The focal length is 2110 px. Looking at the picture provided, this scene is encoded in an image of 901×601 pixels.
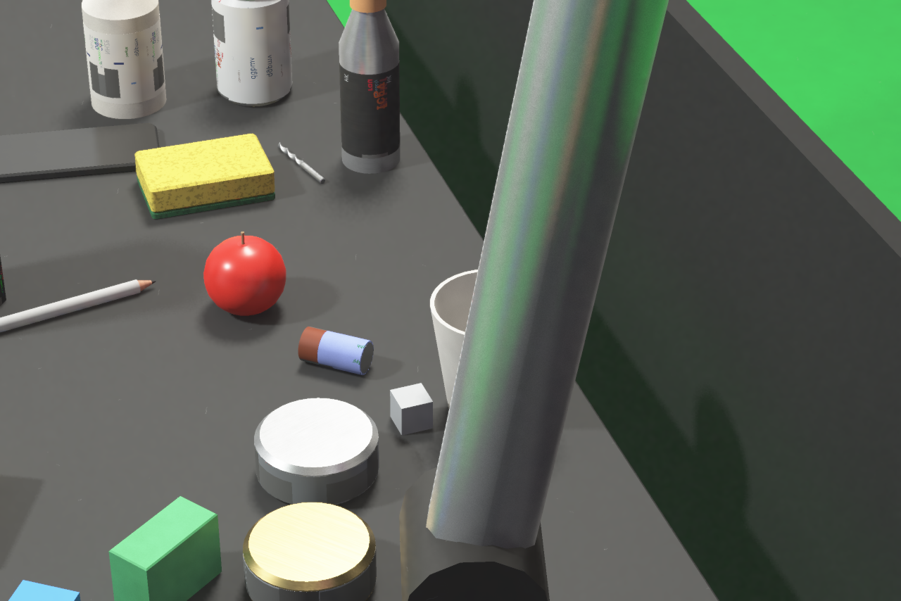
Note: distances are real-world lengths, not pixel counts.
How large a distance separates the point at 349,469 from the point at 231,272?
0.234 meters

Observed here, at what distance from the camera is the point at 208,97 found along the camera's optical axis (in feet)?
6.247

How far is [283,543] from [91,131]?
0.610 m

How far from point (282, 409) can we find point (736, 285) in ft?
1.100

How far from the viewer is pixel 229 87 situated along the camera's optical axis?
1.880 meters

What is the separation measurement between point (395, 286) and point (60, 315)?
10.18 inches

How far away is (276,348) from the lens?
1582 mm

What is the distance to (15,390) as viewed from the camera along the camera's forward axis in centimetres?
153.8

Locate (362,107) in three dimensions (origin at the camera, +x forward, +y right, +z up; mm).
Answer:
(1759, -74, 161)

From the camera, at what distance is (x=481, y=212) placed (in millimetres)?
2071

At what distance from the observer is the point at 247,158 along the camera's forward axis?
1758mm

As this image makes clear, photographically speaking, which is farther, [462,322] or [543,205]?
[462,322]

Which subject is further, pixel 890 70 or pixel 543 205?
pixel 890 70

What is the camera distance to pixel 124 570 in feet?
4.318

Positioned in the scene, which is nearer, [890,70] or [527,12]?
[527,12]

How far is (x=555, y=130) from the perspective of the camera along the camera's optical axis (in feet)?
3.433

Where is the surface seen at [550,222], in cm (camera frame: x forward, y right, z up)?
(107.3, 5.1, 4.0)
